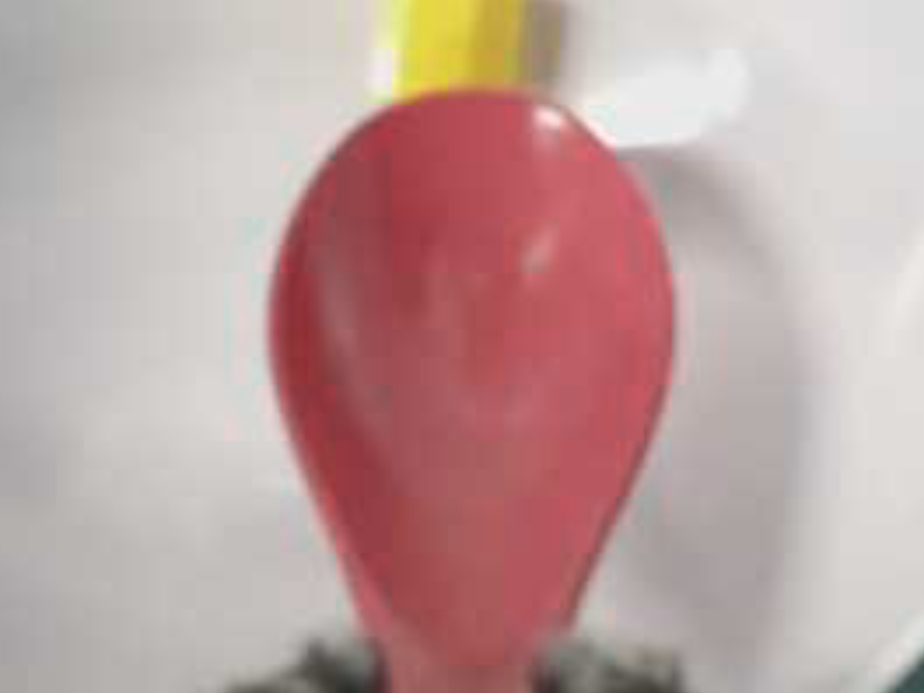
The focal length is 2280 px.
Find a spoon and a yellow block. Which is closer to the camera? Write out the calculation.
Spoon: pixel (474, 383), depth ≈ 18.4 cm
Yellow block: pixel (474, 26), depth ≈ 22.4 cm
Compare the depths: 18.4 < 22.4
Closer: spoon
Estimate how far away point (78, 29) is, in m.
0.233
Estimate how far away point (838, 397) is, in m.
0.211
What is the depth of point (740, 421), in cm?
21.7
